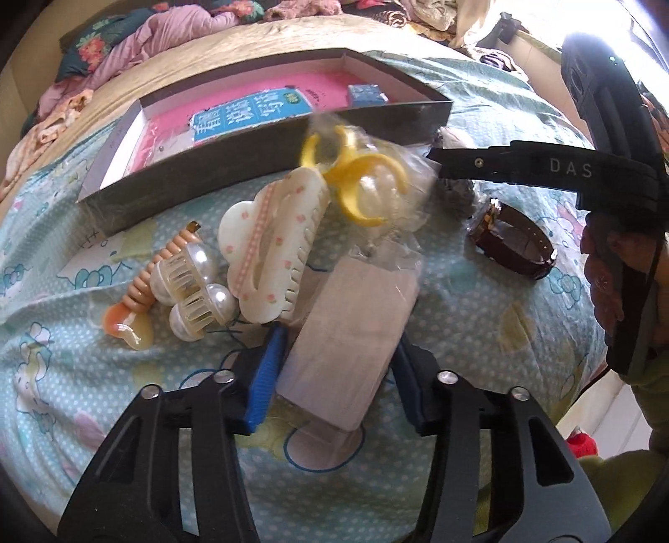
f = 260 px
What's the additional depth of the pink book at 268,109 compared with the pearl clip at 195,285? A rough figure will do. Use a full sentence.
From the viewpoint, the pink book at 268,109 is farther than the pearl clip at 195,285 by approximately 11 centimetres.

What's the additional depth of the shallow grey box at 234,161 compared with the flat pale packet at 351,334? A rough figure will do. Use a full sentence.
From the viewpoint, the shallow grey box at 234,161 is farther than the flat pale packet at 351,334 by approximately 5 centimetres.

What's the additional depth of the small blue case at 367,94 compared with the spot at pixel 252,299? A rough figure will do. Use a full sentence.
From the viewpoint, the small blue case at 367,94 is farther than the spot at pixel 252,299 by approximately 8 centimetres.

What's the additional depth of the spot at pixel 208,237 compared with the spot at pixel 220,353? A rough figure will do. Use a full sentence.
From the viewpoint, the spot at pixel 208,237 is farther than the spot at pixel 220,353 by approximately 3 centimetres.

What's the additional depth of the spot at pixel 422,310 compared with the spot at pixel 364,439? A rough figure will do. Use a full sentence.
From the viewpoint, the spot at pixel 422,310 is farther than the spot at pixel 364,439 by approximately 3 centimetres.

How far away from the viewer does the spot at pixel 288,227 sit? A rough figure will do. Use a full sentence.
From the lens, the spot at pixel 288,227 is about 11 centimetres away.

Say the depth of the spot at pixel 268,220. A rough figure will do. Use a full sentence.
By my estimate, the spot at pixel 268,220 is 11 centimetres from the camera.

